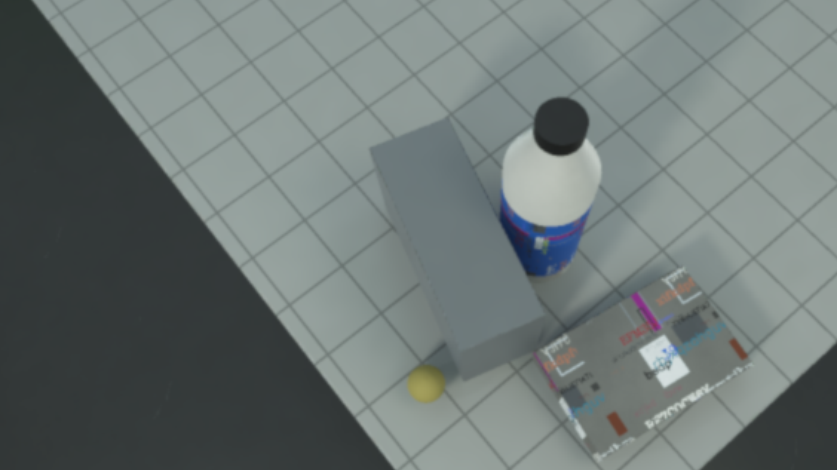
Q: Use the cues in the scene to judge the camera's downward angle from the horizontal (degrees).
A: 68 deg
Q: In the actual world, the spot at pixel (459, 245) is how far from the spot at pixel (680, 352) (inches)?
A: 7.1 inches
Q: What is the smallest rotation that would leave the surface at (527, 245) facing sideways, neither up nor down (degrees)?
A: 0 deg
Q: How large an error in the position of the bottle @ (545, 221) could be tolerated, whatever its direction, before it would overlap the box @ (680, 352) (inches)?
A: 1.8 inches
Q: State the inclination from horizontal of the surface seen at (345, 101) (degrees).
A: 0 deg
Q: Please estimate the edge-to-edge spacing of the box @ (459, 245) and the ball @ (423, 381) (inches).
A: 0.5 inches
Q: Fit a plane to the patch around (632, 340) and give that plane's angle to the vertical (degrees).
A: 90 deg
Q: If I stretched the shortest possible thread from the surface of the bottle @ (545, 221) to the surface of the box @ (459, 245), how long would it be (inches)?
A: 0.3 inches
